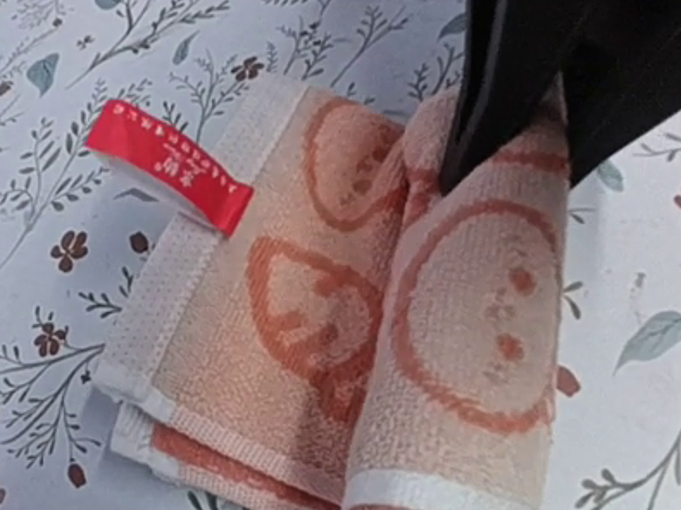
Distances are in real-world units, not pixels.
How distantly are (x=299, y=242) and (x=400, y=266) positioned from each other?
0.05 m

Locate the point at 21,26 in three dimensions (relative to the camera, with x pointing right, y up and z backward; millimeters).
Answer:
(-186, 138, -295)

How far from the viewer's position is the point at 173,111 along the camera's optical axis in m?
0.23

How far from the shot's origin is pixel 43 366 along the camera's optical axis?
179 mm

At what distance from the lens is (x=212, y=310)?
153mm

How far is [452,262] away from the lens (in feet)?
0.37

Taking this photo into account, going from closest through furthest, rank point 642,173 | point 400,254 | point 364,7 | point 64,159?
point 400,254
point 642,173
point 64,159
point 364,7

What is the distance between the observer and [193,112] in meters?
0.23

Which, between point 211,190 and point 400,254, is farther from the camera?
point 211,190

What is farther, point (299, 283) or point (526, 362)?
point (299, 283)

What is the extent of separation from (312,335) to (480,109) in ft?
0.24

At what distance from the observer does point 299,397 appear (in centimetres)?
14.8

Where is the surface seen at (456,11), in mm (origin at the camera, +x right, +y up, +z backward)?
(52, 110, -246)

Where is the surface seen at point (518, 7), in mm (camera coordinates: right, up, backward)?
(36, 51, -109)

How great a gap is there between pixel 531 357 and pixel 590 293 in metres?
0.07

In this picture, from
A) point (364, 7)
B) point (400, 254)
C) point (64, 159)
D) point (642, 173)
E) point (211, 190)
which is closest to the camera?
point (400, 254)

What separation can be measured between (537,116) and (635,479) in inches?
3.97

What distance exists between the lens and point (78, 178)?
22.1 centimetres

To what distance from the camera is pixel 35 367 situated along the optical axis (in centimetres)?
17.9

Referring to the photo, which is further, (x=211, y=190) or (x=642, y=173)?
(x=642, y=173)

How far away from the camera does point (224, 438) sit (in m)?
0.14

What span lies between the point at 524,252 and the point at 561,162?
2.8 centimetres

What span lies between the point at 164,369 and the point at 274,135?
3.17 inches
